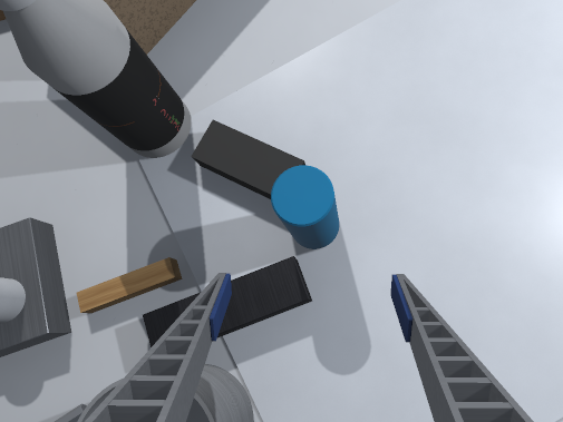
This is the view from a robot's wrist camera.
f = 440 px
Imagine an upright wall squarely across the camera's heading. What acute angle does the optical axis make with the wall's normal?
Around 72°.

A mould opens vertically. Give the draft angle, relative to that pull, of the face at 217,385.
Around 1°.

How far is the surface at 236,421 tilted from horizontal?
Around 89°.

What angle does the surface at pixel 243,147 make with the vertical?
Around 90°.

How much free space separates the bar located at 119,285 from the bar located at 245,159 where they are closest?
Around 7.2 centimetres.

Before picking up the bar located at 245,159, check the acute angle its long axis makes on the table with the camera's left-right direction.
Around 28°.

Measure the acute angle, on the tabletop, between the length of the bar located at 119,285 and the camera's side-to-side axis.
Around 19°.

